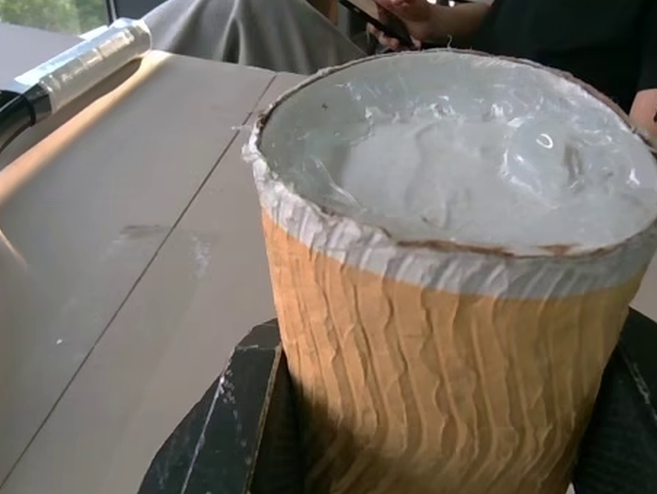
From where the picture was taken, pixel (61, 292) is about 30.5 cm away.
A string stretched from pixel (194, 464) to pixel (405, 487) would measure 2.5 cm.
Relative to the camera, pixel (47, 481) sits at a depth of 22.1 cm.
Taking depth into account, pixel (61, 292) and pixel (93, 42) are 28.9 cm apart.
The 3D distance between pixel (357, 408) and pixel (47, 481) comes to 20.4 cm.
